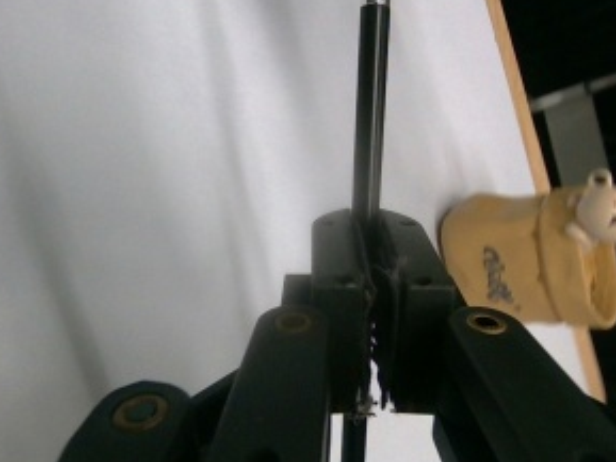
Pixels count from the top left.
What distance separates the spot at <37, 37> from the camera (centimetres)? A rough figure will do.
14 centimetres or so.
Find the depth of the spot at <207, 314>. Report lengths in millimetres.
Roughly 169 millimetres from the viewpoint.
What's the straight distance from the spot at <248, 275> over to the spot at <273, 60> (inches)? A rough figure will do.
~4 inches
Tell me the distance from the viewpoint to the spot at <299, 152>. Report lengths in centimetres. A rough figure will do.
Looks like 21 centimetres.
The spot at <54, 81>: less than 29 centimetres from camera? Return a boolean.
True
